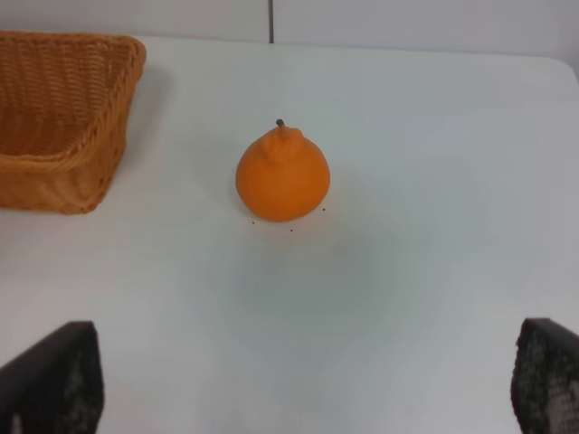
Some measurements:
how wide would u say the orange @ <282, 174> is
79mm

